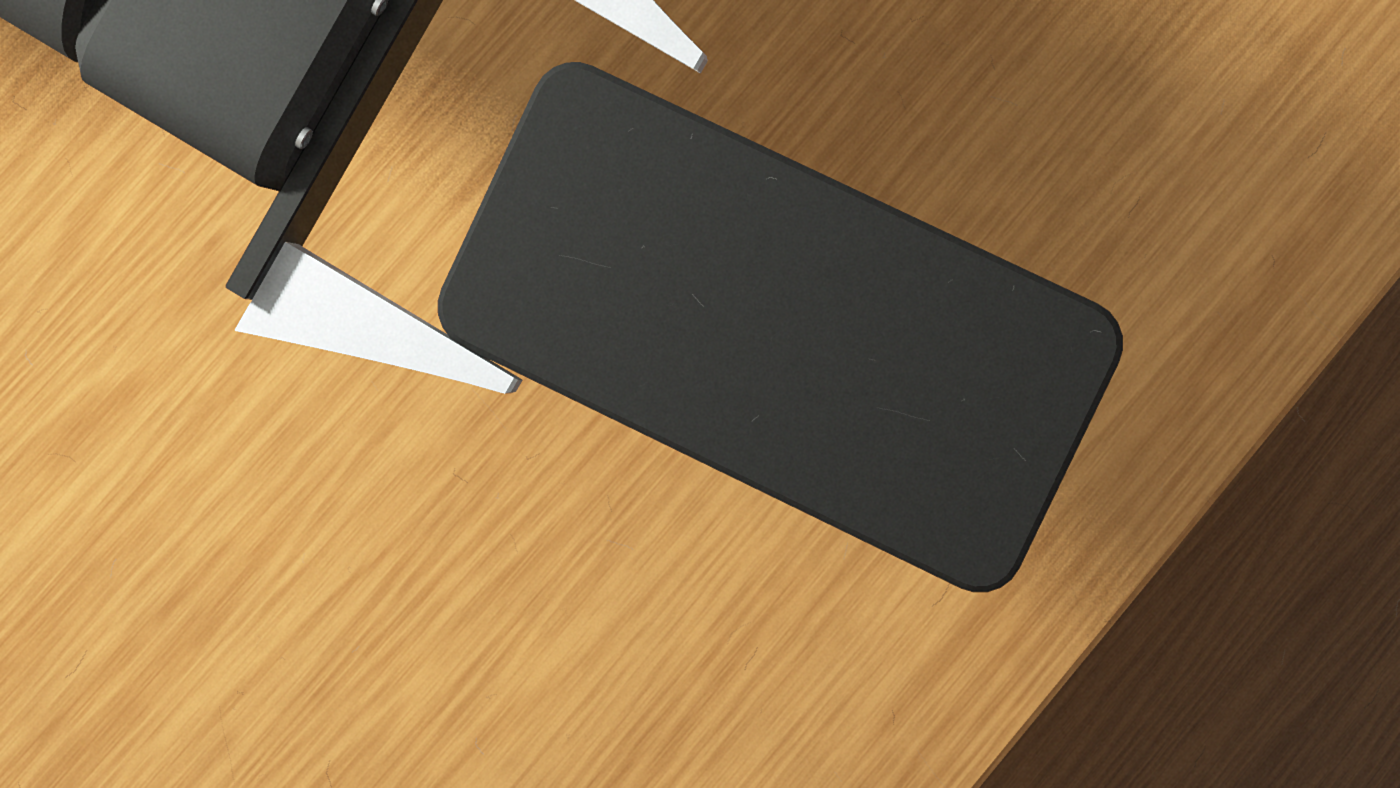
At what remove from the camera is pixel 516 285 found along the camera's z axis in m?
0.65

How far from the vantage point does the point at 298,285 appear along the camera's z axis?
2.149 ft

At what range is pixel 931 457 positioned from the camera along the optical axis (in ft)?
2.09

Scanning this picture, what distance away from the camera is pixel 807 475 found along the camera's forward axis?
64.1cm

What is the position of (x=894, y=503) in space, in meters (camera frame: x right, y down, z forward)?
(0.043, 0.024, 0.638)

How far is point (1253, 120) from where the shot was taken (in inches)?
39.04

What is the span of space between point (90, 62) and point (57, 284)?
347mm

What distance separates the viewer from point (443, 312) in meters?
0.65

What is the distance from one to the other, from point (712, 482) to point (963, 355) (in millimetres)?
335

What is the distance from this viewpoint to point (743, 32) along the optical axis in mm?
1000

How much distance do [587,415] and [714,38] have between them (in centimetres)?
14.0

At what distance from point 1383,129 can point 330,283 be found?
467 mm

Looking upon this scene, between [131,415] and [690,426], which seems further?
[131,415]

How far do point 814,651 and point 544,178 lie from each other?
339 millimetres

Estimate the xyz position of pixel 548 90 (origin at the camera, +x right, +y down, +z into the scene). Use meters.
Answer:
(-0.034, -0.068, 0.648)

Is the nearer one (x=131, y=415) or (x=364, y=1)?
(x=364, y=1)

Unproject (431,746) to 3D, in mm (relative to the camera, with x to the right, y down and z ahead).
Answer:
(-88, 115, 946)

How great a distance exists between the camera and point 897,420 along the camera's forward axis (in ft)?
2.09

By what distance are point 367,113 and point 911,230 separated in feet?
0.42

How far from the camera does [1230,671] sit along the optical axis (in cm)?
176.4
